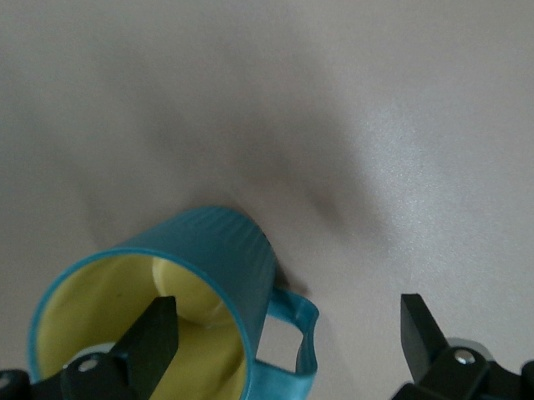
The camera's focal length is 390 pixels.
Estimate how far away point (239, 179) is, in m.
0.223
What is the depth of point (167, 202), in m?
0.226
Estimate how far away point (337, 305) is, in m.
0.226
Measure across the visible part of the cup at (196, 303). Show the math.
Actual span ≈ 13.1 cm
Edge pixels: (39, 303), (311, 303)
Span in pixels = 311 - 39 = 272 px
